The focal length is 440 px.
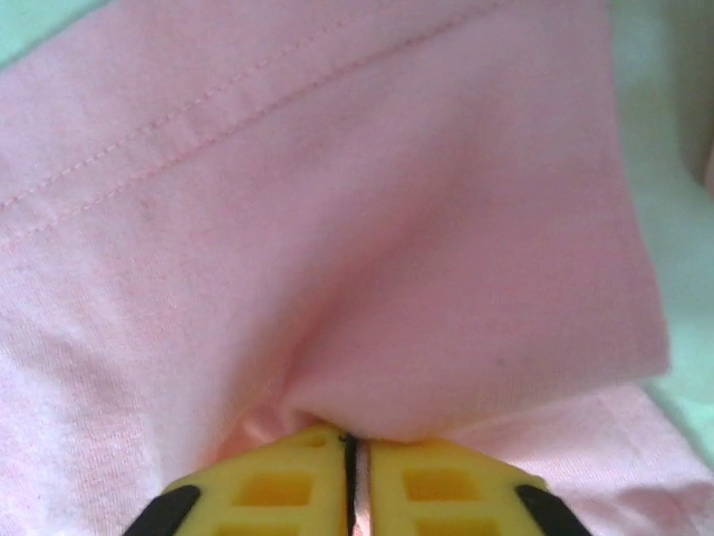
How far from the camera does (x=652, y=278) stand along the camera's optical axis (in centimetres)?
8.3

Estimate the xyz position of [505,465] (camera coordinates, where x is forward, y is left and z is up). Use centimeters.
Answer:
(6.9, -2.4, -3.0)

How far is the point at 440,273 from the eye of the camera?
8.3 centimetres

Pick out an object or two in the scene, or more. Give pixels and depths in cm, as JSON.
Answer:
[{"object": "pink t-shirt", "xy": [336, 223], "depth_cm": 8.0}]

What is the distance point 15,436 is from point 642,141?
135 mm

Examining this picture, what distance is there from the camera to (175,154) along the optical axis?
7.6 cm

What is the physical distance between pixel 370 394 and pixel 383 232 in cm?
3.0

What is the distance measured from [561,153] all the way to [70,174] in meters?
0.087

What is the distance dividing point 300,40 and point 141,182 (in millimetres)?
37

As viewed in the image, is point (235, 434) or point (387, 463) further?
point (235, 434)

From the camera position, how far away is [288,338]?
87mm

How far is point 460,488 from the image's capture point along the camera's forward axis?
69 mm

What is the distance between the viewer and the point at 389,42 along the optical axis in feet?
0.237

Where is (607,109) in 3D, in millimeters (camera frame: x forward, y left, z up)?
(77, -44, 29)

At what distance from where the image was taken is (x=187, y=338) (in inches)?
3.38

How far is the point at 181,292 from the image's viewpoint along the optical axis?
0.272 ft
